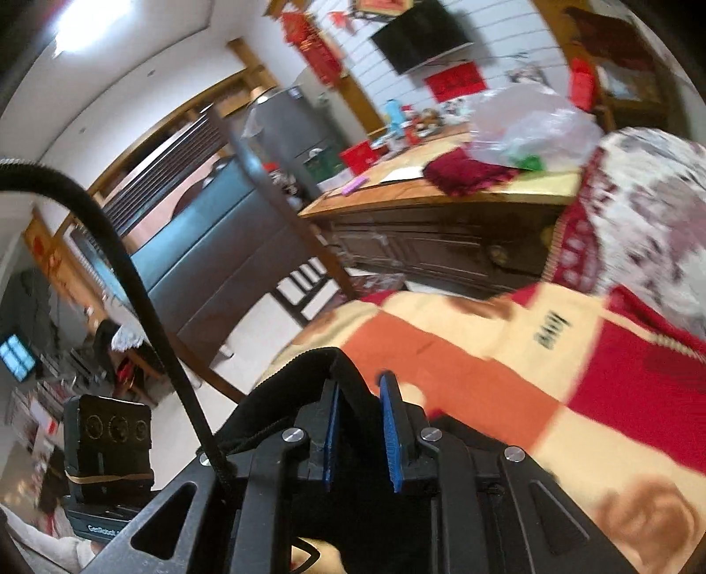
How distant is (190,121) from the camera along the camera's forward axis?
2290 mm

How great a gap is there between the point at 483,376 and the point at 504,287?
61.8cm

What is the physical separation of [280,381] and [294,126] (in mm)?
2869

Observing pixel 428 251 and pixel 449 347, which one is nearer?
pixel 449 347

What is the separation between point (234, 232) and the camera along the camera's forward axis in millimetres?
456

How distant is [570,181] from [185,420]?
92.15 inches

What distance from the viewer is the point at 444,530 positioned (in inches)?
1.70

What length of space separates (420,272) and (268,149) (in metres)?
2.133

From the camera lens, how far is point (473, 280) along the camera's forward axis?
2.810ft

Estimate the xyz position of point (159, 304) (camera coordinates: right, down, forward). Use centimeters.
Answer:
(-35.5, -1.4, 40.1)

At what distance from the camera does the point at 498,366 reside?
0.249 meters

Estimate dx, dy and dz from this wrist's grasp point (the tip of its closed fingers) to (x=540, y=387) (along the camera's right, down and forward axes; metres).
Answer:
(0.180, 0.037, 0.085)

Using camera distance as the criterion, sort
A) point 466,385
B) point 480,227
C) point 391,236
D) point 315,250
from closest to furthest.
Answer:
point 466,385, point 315,250, point 480,227, point 391,236

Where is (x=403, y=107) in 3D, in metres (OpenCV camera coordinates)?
(0.396, -1.695, 1.752)

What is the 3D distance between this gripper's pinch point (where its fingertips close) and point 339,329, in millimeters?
334

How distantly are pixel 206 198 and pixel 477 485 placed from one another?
21.92 inches

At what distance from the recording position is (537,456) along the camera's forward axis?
16.7cm

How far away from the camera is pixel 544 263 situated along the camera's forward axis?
56.6cm

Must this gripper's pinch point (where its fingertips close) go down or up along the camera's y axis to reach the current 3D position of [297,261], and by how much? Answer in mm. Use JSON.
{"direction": "up", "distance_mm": 135}

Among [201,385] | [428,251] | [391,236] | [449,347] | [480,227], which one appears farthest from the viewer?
[201,385]

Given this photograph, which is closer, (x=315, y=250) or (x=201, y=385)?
(x=315, y=250)

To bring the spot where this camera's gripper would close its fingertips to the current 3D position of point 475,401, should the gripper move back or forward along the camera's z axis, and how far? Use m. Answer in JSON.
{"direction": "forward", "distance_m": 0.111}

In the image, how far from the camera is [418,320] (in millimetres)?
390

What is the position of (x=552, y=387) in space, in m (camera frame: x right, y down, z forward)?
(0.195, 0.074, 0.209)

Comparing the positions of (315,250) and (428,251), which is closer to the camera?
(315,250)

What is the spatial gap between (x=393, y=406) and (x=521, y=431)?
18.0cm

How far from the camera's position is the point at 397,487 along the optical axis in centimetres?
6.5
